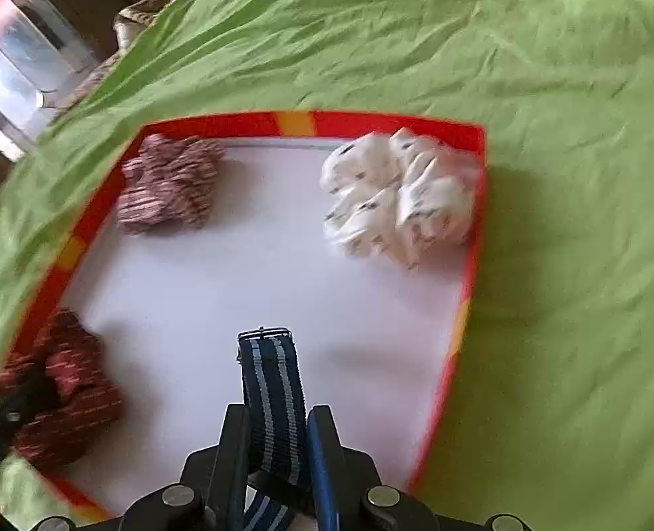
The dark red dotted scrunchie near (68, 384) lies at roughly 18.3 cm from the camera.
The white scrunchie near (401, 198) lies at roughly 17.7 cm from the camera.
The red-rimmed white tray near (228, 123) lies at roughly 28.1 cm from the camera.
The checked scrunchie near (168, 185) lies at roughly 24.2 cm from the camera.
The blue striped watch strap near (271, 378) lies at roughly 12.1 cm from the camera.
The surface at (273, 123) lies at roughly 26.9 cm from the camera.
